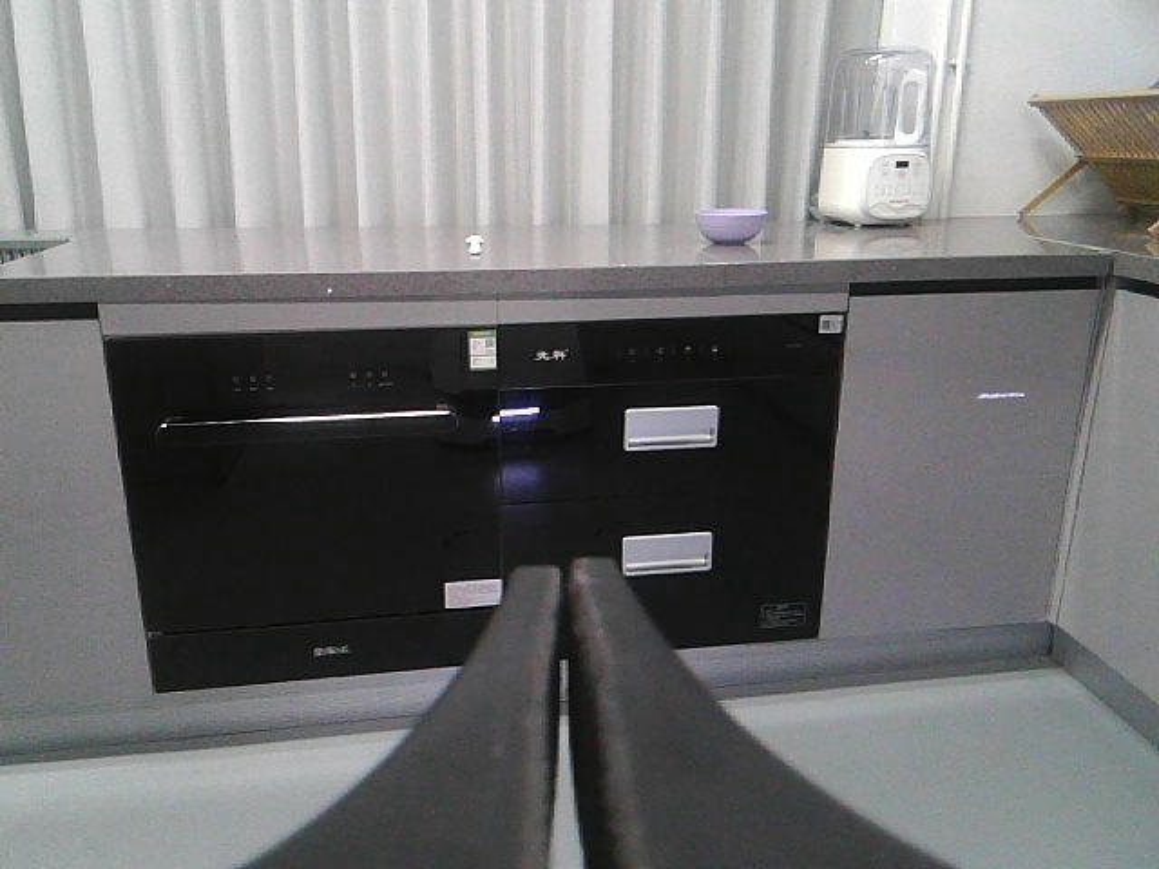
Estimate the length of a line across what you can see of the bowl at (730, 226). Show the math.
Real span ≈ 11.5 cm
Endpoints: (698, 226), (763, 226)
Apparent span = 763 - 698 = 65 px
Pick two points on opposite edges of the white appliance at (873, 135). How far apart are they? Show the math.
Real span ≈ 21.2 cm
Endpoints: (827, 135), (928, 137)
Apparent span = sqrt((928 - 827)^2 + (137 - 135)^2) = 101 px
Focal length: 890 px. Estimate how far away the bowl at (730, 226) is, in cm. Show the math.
Distance from the camera = focal length * real span / apparent span = 890 * 11.5 / 65 = 157.5 cm
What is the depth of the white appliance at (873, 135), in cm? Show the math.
Distance from the camera = focal length * real span / apparent span = 890 * 21.2 / 101 = 186.8 cm
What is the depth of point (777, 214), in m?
2.103
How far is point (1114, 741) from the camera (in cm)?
154.8
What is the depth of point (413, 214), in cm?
197.1
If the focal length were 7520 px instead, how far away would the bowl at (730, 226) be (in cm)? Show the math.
Distance from the camera = focal length * real span / apparent span = 7520 * 11.5 / 65 = 1330.5 cm
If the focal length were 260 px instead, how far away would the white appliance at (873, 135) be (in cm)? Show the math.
Distance from the camera = focal length * real span / apparent span = 260 * 21.2 / 101 = 54.6 cm
